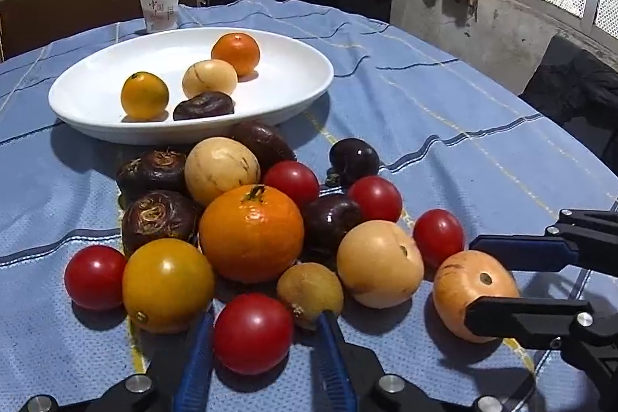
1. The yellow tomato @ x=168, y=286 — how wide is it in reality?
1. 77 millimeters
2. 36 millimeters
2
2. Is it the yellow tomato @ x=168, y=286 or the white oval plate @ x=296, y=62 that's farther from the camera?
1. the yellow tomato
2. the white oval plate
2
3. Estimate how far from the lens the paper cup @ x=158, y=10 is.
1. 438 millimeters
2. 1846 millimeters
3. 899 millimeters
1
